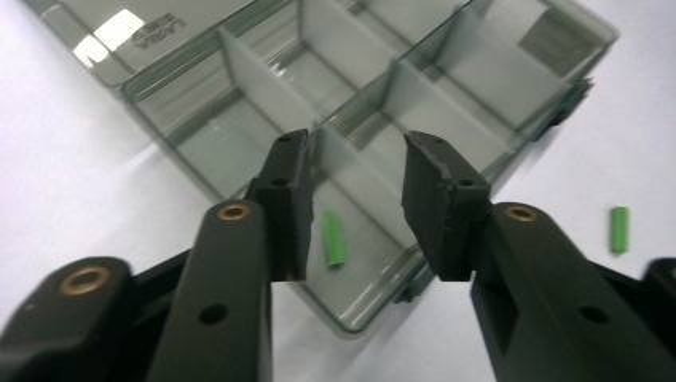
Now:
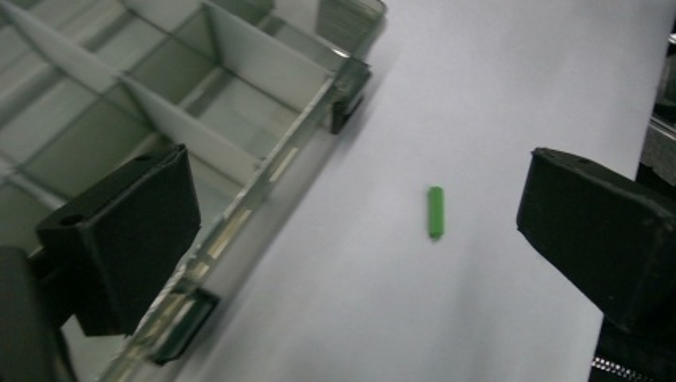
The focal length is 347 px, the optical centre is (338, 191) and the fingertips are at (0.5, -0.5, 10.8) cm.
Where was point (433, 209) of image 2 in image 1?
[617, 226]
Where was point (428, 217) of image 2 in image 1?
[610, 233]
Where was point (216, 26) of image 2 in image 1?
[455, 28]
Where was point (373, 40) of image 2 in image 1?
[598, 62]
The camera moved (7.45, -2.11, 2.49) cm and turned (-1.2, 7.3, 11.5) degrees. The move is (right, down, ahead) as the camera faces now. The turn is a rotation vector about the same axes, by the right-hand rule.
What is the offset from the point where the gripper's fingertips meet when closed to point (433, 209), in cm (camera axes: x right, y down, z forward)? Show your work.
Same point in image 1: (617, 226)
Lens distortion: small
Corrected for the turn = (617, 226) rotated by (1.2, -7.3, -11.5) degrees = (551, 169)
Parallax in x = 551 - 433 = 118 px
Pixels from centre = 551 - 338 = 213 px
Depth = (focal length * move right - pixels from centre * move ahead) / parallax = (347 * 7.45 - 213 * 2.49) / 118 = (2585.15 - 530.37) / 118 = 2054.78 / 118 = 17.4 cm
Right of the camera = (x - centre x) * depth / focal length = (433 - 338) * 17.4 / 347 = 4.8 cm
Down from the camera = (y - centre y) * depth / focal length = (209 - 191) * 17.4 / 347 = 0.9 cm
From the fingertips = (right, down, depth) - fingertips = (4.8, 0.9, 17.4) - (0.5, -0.5, 10.8) = (4.3, 1.4, 6.6) cm
Would closing now pinch that exact spot? no
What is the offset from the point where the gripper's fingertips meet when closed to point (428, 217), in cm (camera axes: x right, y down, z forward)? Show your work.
Same point in image 1: (610, 233)
Lens distortion: small
Corrected for the turn = (610, 233) rotated by (1.2, -7.3, -11.5) degrees = (547, 176)
Parallax in x = 547 - 428 = 119 px
Pixels from centre = 547 - 338 = 209 px
Depth = (focal length * move right - pixels from centre * move ahead) / parallax = (347 * 7.45 - 209 * 2.49) / 119 = (2585.15 - 520.41) / 119 = 2064.74 / 119 = 17.4 cm
Right of the camera = (x - centre x) * depth / focal length = (428 - 338) * 17.4 / 347 = 4.5 cm
Down from the camera = (y - centre y) * depth / focal length = (217 - 191) * 17.4 / 347 = 1.3 cm
From the fingertips = (right, down, depth) - fingertips = (4.5, 1.3, 17.4) - (0.5, -0.5, 10.8) = (4.0, 1.8, 6.6) cm
Would closing now pinch that exact spot? no
